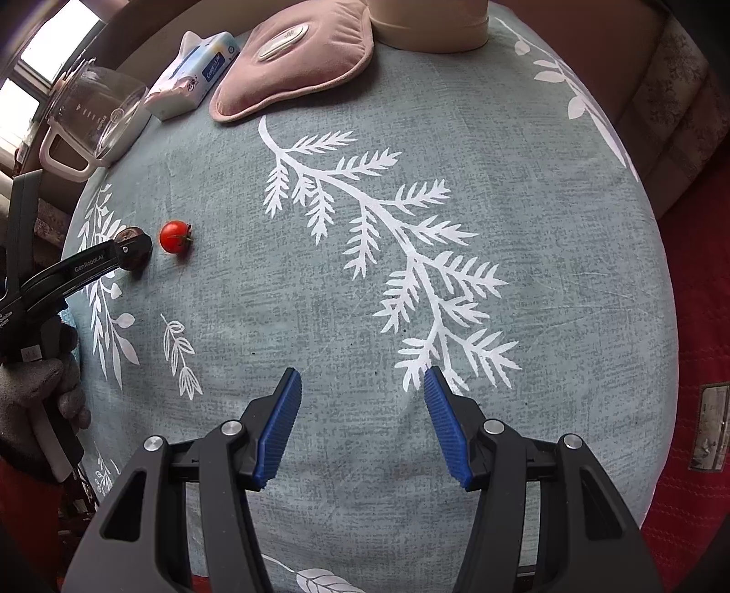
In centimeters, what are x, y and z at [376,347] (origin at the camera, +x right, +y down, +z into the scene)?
(0.7, 2.5, 15.0)

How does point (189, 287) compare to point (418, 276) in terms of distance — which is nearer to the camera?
point (418, 276)

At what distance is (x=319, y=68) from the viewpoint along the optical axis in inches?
6.48

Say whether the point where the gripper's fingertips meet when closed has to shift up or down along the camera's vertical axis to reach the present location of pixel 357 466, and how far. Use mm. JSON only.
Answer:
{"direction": "down", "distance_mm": 58}

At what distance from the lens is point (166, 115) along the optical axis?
24.5 centimetres

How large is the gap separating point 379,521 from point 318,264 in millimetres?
163

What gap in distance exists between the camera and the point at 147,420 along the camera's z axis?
0.590 ft

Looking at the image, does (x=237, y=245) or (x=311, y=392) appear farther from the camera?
(x=237, y=245)

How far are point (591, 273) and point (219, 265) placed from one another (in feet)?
0.809

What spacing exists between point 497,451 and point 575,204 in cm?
15.8

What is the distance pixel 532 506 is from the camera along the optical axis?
110 mm

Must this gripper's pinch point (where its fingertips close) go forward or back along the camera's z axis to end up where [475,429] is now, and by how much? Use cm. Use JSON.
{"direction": "back", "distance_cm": 5.3}

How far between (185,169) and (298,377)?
236 millimetres

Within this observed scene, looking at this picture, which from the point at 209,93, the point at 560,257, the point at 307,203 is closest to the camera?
the point at 560,257

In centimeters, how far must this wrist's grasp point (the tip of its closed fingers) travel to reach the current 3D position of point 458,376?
5.0

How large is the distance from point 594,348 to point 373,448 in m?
0.140

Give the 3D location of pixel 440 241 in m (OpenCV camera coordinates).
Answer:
(0.044, -0.033, 0.151)

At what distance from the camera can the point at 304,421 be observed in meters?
0.154

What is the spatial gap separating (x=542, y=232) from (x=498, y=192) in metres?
0.036

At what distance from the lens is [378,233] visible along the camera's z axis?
0.160 m

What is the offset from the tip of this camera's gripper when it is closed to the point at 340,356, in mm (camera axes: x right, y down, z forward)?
(-13, -5, 24)

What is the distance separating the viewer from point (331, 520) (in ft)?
0.445

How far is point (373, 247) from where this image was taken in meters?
0.159

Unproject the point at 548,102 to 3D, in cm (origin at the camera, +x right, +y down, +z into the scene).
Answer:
(14.7, -15.7, 14.3)

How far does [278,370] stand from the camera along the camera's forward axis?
16.0 cm

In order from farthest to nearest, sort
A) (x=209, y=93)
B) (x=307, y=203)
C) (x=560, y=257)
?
(x=209, y=93) → (x=307, y=203) → (x=560, y=257)
